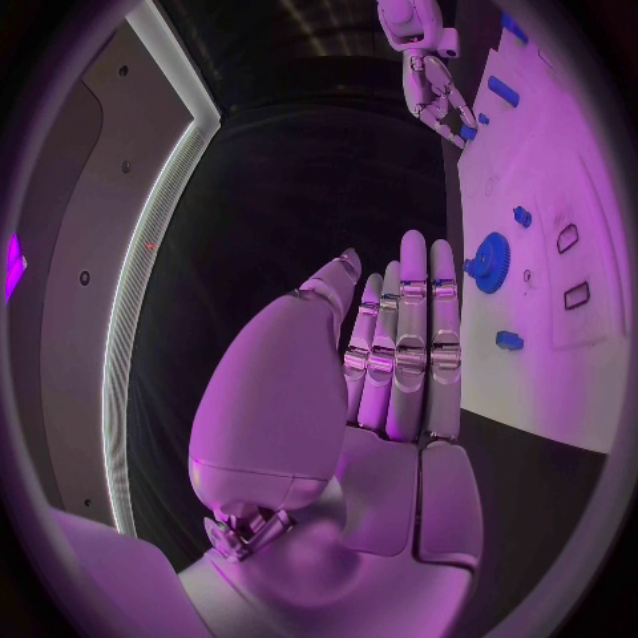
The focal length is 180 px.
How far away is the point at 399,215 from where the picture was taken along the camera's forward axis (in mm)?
560

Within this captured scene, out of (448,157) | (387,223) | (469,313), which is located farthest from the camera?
(387,223)

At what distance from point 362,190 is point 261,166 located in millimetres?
545

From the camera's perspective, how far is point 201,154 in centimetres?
105.0

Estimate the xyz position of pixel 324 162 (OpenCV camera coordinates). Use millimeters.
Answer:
(12, -550, 676)

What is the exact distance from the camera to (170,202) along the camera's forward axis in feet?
3.052

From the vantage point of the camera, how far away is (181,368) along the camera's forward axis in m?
0.664

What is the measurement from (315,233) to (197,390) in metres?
0.692

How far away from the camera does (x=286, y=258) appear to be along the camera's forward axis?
2.057 ft

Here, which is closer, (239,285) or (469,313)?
(469,313)

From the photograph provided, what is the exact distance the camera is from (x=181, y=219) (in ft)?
2.914

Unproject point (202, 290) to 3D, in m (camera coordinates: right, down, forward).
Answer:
(-0.533, -0.107, 0.701)

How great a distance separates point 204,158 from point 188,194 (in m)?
0.308

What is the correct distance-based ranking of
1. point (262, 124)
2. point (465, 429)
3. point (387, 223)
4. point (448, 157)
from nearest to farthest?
point (465, 429) → point (448, 157) → point (387, 223) → point (262, 124)

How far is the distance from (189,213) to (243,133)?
57.6 cm

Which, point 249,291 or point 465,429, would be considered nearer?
point 465,429

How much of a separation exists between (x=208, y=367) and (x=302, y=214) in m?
0.608

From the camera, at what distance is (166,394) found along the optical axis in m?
0.666

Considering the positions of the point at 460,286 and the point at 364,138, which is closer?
the point at 460,286

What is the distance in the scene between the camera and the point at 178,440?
620 millimetres

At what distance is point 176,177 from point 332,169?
1.217 m

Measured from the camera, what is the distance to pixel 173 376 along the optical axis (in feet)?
2.198

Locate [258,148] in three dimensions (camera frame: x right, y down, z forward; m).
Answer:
(-0.365, -0.791, 0.821)
